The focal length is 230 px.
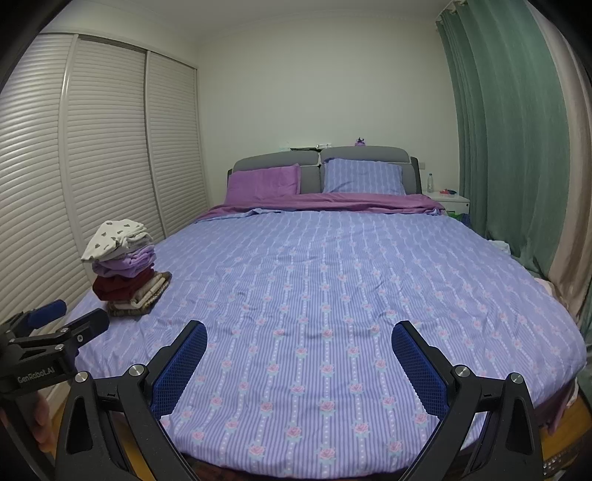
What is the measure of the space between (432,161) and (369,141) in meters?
0.753

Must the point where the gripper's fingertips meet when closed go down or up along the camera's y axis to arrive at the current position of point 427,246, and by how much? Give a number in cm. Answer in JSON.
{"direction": "up", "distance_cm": 6.2}

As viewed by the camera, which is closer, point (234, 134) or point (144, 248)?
point (144, 248)

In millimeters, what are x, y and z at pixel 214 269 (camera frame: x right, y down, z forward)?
(-300, 55, 771)

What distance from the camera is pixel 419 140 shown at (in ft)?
6.675

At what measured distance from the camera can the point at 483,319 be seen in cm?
41.1

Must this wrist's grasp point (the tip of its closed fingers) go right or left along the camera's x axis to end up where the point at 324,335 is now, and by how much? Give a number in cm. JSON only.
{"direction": "right", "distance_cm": 5.1}

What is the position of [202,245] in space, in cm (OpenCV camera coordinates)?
(-44.8, -3.8, 99.3)

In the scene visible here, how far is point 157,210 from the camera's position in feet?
5.907

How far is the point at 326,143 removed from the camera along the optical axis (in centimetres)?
223.2

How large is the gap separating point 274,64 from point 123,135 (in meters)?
1.795

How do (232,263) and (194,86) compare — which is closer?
(232,263)

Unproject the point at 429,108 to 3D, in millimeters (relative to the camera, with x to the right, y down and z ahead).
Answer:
(1435, -1598, 1840)

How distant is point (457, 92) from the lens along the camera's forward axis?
1475 mm

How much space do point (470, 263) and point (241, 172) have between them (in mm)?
2086

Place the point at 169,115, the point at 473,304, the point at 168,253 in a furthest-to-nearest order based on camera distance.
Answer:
1. the point at 169,115
2. the point at 168,253
3. the point at 473,304

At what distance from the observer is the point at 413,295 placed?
0.541 m

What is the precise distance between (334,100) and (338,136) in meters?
0.432

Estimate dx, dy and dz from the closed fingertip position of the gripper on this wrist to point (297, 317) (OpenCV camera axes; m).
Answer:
(-0.006, 0.113, 0.391)

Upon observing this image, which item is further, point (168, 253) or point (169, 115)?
point (169, 115)

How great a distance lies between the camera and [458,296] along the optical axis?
0.505 m

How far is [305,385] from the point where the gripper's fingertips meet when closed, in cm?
29.4

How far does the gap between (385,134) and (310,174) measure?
96.3 cm

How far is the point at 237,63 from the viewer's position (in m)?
1.953

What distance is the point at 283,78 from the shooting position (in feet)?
6.581

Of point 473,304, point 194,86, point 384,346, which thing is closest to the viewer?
point 384,346

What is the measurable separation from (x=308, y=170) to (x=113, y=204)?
68.79 inches
